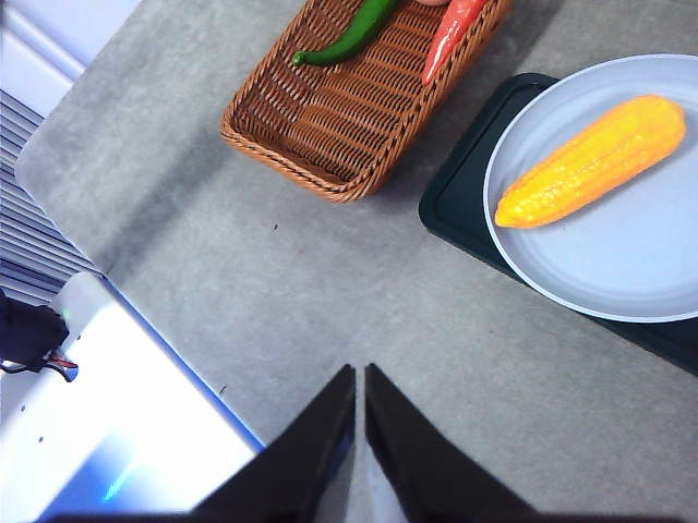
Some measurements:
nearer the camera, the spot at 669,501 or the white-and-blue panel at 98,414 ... spot at 669,501
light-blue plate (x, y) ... 611,262
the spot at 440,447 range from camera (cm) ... 8.0
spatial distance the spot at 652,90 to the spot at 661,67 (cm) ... 1.7
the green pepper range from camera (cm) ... 48.6
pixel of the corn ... 591,160
